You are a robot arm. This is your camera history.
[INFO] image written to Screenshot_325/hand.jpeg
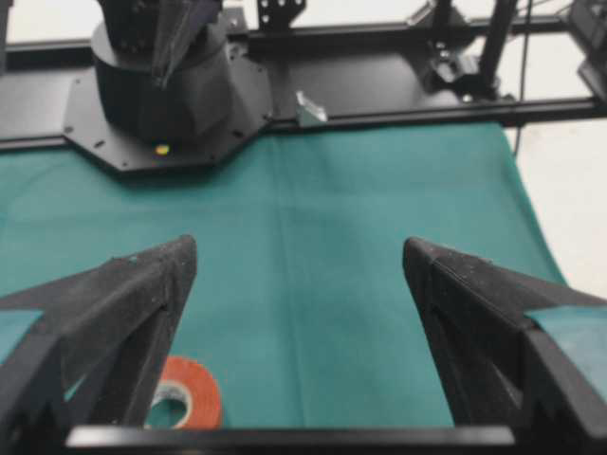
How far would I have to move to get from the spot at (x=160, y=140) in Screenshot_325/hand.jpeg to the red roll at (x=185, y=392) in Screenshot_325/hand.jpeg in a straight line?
0.262 meters or so.
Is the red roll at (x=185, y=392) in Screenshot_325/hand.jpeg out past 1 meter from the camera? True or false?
false
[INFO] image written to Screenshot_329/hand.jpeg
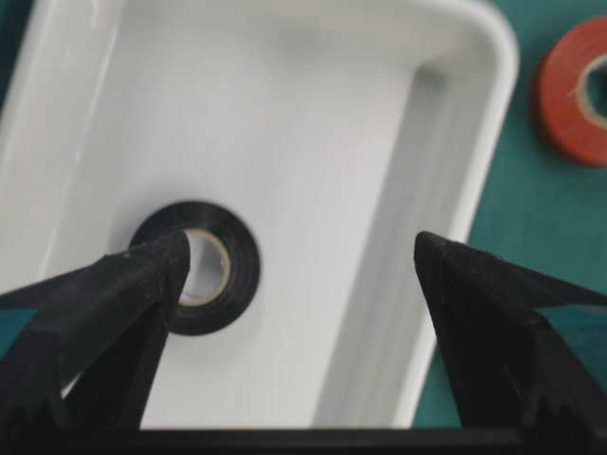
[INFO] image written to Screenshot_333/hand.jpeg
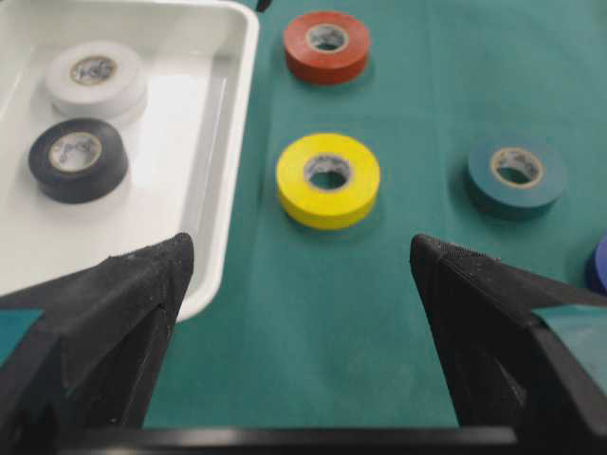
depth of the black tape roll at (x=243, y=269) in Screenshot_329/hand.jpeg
Its depth is about 0.299 meters.
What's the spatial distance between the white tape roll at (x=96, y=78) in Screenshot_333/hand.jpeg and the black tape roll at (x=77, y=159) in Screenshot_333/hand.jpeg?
Somewhere around 0.078 meters.
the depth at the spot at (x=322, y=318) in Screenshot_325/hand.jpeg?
0.479 meters or so.
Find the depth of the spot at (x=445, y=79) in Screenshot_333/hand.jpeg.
Somewhere near 0.519 meters.
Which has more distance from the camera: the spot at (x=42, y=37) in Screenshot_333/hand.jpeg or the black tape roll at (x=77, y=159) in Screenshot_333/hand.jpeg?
The spot at (x=42, y=37) in Screenshot_333/hand.jpeg is further.
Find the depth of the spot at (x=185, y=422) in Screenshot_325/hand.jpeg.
About 0.400 meters.
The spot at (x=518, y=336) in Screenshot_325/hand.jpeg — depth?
Depth: 0.099 meters.
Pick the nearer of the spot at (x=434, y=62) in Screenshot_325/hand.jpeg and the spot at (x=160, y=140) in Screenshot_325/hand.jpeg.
The spot at (x=160, y=140) in Screenshot_325/hand.jpeg is nearer.
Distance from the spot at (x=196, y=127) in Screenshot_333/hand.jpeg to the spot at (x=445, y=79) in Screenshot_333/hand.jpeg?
Somewhere around 0.216 meters.
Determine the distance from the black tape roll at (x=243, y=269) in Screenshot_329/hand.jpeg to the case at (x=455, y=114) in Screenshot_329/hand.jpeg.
I'd say 0.134 meters.
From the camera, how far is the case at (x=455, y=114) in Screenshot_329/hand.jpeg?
Somewhere near 0.308 meters.
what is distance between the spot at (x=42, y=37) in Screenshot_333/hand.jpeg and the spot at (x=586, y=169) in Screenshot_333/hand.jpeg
Approximately 0.471 meters.
